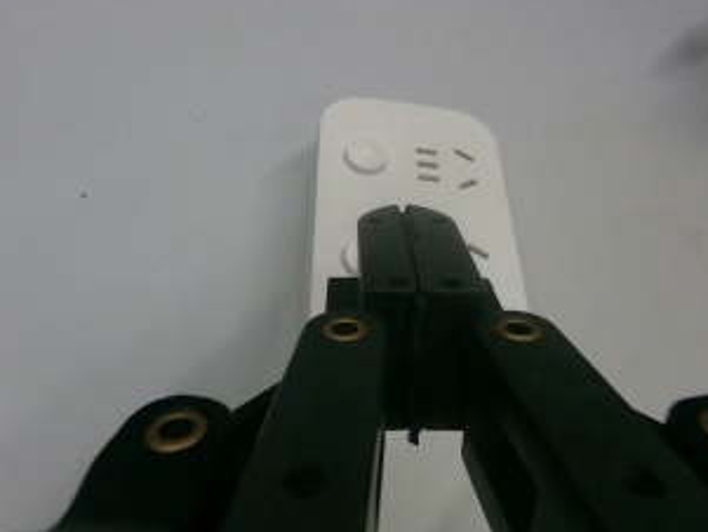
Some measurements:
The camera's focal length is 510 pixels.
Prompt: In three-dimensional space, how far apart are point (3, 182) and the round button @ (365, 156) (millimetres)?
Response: ~136 millimeters

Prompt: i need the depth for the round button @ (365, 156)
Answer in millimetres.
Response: ~181 millimeters

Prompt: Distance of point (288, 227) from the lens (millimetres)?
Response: ~201 millimeters

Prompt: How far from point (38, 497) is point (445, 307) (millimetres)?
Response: ~129 millimeters

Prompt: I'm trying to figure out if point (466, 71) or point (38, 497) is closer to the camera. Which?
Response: point (38, 497)

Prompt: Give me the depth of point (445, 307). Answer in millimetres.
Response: ~82 millimeters

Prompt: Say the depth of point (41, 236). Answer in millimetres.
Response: ~183 millimeters

